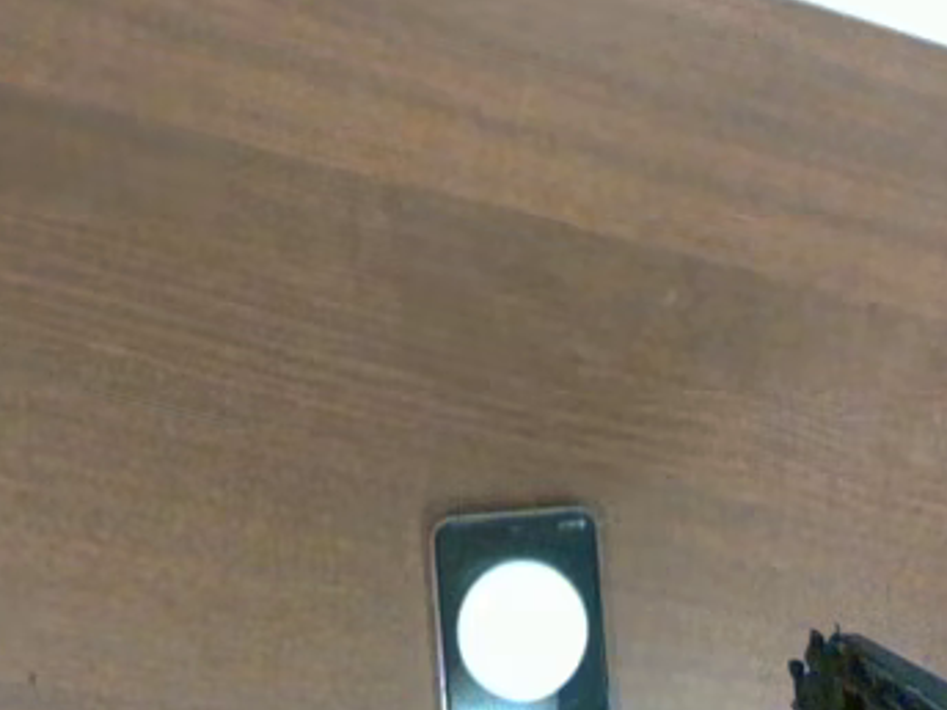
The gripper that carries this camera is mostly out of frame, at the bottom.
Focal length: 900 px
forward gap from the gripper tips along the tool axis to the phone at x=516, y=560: 22.9 cm
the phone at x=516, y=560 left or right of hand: Right
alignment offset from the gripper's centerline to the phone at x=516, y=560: 4.7 cm right / 16.8 cm down
